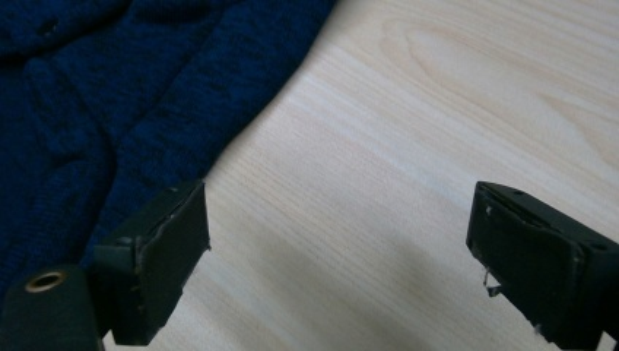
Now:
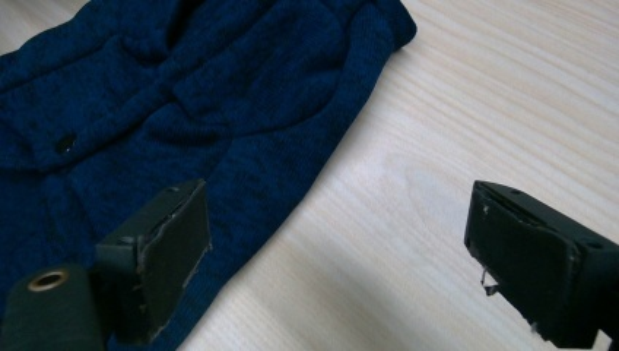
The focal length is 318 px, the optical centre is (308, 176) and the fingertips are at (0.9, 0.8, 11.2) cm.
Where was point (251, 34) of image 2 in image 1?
out of view
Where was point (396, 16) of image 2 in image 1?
out of view
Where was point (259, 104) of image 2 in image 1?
out of view
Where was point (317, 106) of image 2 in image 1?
out of view
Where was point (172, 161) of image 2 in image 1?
[163, 38]
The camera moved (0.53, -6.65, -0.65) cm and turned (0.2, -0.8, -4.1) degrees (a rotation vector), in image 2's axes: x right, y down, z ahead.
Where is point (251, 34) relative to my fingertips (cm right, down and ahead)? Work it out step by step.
In image 1: out of view, so can't triangulate
Depth by eye: about 16.8 cm
Right of the camera = (x - centre x) * depth / focal length = (251 - 308) * 16.8 / 318 = -3.0 cm
Down from the camera = (y - centre y) * depth / focal length = (34 - 176) * 16.8 / 318 = -7.5 cm
From the fingertips = (right, down, depth) - fingertips = (-3.0, -7.5, 16.8) - (0.9, 0.8, 11.2) = (-3.9, -8.3, 5.6) cm
Is that point where the fingertips would close? no
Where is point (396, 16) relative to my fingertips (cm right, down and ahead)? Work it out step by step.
In image 1: out of view, so can't triangulate
Depth by eye: about 17.7 cm
Right of the camera = (x - centre x) * depth / focal length = (396 - 308) * 17.7 / 318 = 4.9 cm
Down from the camera = (y - centre y) * depth / focal length = (16 - 176) * 17.7 / 318 = -8.9 cm
From the fingertips = (right, down, depth) - fingertips = (4.9, -8.9, 17.7) - (0.9, 0.8, 11.2) = (4.0, -9.7, 6.5) cm
Is that point where the fingertips would close? no
